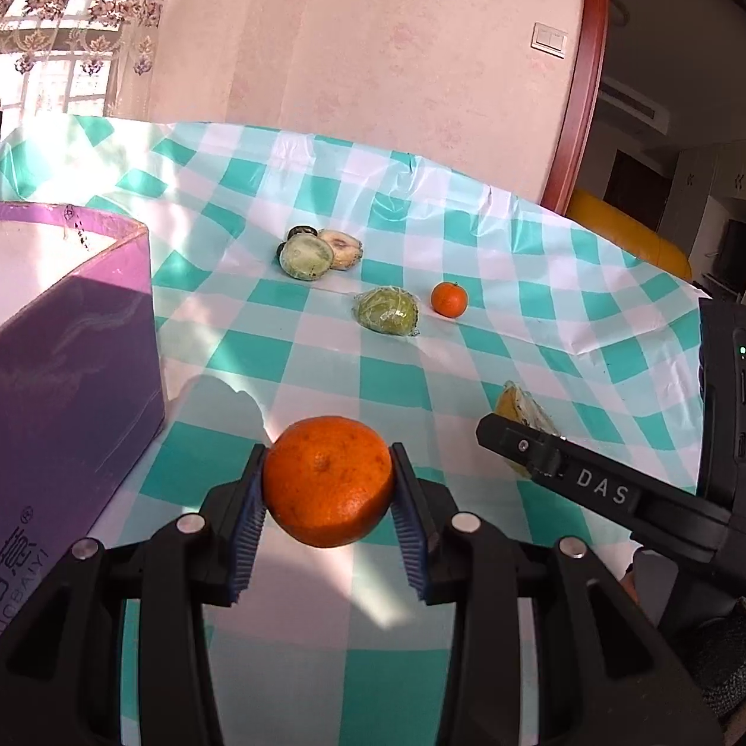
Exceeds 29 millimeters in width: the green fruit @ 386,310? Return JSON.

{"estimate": true}

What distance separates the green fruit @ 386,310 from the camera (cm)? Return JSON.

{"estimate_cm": 34.0}

